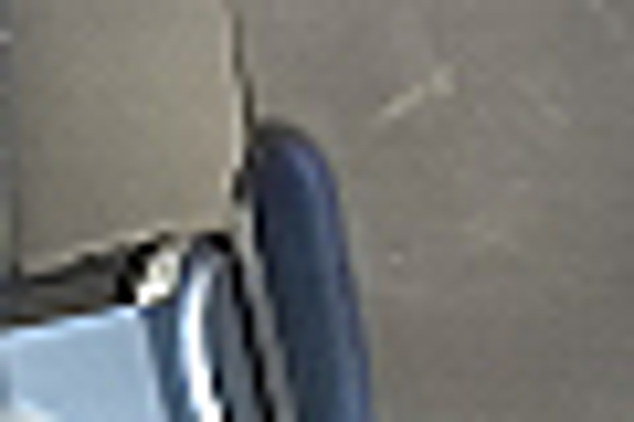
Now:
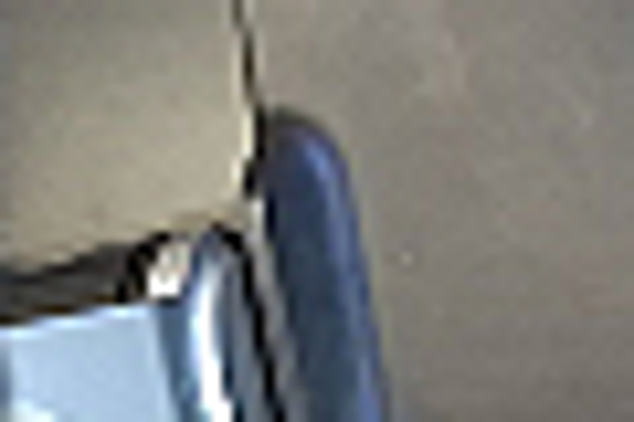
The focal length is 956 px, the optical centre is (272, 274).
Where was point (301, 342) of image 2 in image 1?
[289, 342]
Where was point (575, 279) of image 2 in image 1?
[548, 278]
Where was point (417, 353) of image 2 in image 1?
[399, 349]
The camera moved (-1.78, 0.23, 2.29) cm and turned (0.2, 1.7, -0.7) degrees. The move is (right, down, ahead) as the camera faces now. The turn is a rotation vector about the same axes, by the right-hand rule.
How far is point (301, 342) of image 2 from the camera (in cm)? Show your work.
Same point in image 1: (289, 342)
Lens distortion: small
Corrected for the turn = (289, 342) rotated by (-0.2, -1.7, 0.7) degrees = (260, 345)
Disparity in x = 260 − 301 = -41 px
Pixels from centre = 260 − 272 = -12 px
Depth = (focal length × move right − pixels from centre × move ahead) / disparity = (956 × (-1.78) − (-12) × 2.29) / (-41) = (-1701.68 − (-27.48)) / (-41) = -1674.2 / (-41) = 40.8 cm
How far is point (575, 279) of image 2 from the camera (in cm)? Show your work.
Same point in image 1: (548, 278)
Lens distortion: small
Corrected for the turn = (548, 278) rotated by (-0.2, -1.7, 0.7) degrees = (517, 284)
Disparity in x = 517 − 575 = -58 px
Pixels from centre = 517 − 272 = 245 px
Depth = (focal length × move right − pixels from centre × move ahead) / disparity = (956 × (-1.78) − 245 × 2.29) / (-58) = (-1701.68 − 561.05) / (-58) = -2262.73 / (-58) = 39.0 cm
